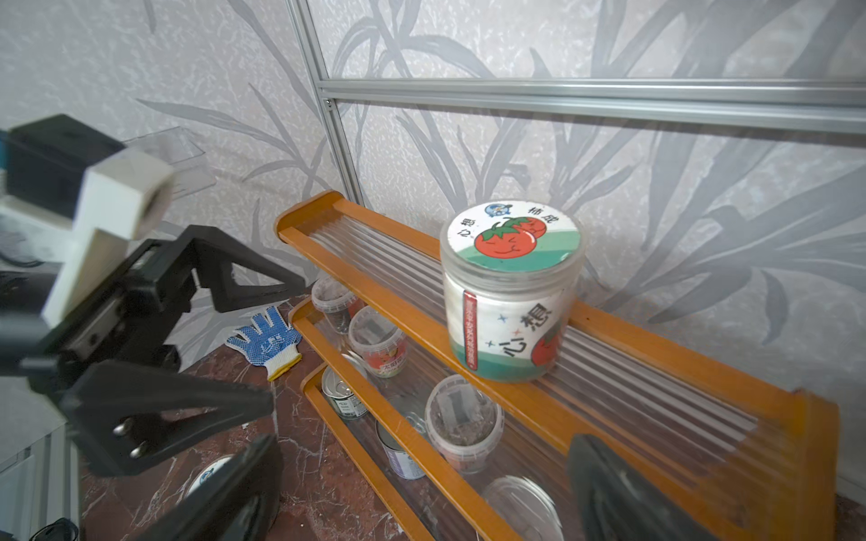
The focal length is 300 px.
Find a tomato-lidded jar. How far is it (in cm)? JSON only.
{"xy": [512, 246], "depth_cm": 17.1}
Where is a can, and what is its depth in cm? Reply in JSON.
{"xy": [350, 408], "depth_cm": 47.8}
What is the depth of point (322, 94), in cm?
69.8
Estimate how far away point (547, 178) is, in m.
0.464
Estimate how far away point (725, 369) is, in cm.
18.6
